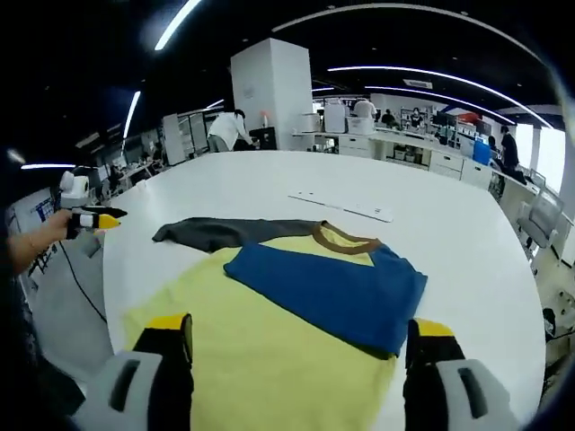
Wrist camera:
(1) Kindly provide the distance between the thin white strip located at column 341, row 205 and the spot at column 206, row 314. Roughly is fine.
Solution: 40 centimeters.
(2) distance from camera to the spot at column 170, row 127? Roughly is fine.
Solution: 420 centimeters.
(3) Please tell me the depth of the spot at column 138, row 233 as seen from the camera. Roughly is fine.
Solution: 47 centimeters.
